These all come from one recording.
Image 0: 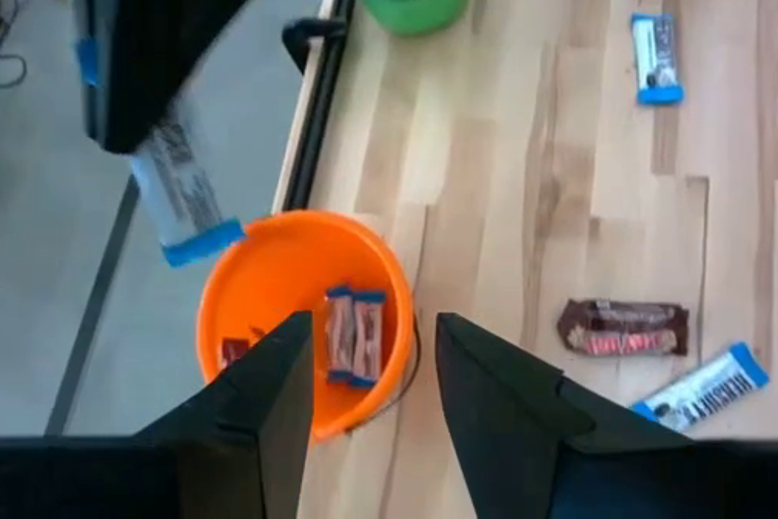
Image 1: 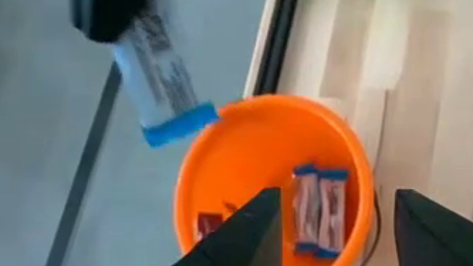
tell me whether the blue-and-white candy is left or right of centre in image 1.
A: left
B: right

A

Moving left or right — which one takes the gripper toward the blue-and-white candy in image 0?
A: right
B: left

B

